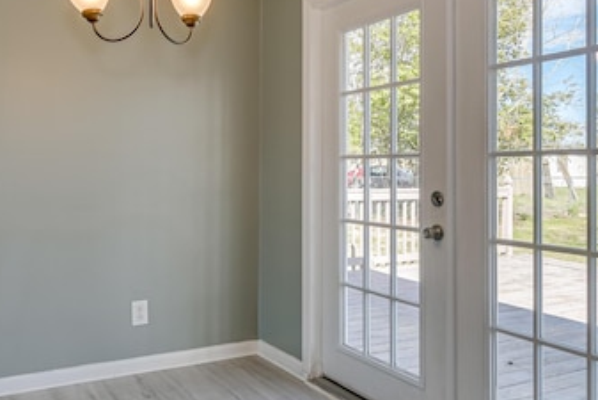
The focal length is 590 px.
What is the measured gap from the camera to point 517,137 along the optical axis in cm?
222

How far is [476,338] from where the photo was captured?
7.90 feet

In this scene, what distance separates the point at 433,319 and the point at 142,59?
2032mm

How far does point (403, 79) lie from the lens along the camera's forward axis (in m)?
2.69

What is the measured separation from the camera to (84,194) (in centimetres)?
308

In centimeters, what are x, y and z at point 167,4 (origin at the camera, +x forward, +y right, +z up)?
(327, -77, 114)

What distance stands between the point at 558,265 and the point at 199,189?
2005 millimetres

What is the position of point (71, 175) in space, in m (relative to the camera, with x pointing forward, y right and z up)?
(3.04, -1.22, 0.13)

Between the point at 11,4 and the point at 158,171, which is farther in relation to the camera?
the point at 158,171

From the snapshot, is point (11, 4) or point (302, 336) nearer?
point (11, 4)

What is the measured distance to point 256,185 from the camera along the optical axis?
3659mm

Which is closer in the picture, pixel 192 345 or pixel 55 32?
pixel 55 32

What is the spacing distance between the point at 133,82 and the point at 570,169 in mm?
2219

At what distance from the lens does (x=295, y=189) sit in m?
3.36

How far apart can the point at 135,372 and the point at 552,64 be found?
2.58 metres

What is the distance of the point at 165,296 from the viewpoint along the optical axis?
3.37 metres

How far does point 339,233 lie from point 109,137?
136 centimetres

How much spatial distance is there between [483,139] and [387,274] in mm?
842

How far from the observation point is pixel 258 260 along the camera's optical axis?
12.1 ft

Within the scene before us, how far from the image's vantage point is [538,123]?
214cm

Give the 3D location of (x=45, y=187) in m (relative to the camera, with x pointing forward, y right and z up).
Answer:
(2.97, -1.34, 0.06)
